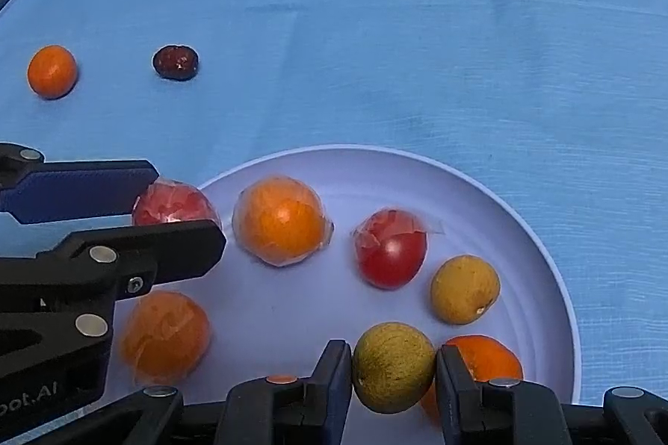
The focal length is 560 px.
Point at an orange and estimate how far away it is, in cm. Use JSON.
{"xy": [52, 74], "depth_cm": 32.4}
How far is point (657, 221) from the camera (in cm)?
24.4
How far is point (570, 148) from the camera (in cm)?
27.2
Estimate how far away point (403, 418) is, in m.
0.20
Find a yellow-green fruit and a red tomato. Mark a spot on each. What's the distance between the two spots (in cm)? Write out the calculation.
Yellow-green fruit: pixel (392, 357), depth: about 13.6 cm
Red tomato: pixel (388, 242), depth: about 22.5 cm
Gap in the image plane: about 2.6 cm
Depth gap = 22.5 - 13.6 = 8.9 cm
Straight-line distance = sqrt(gap in the image plane^2 + depth gap^2) = sqrt(2.6^2 + 8.9^2) = 9.3 cm
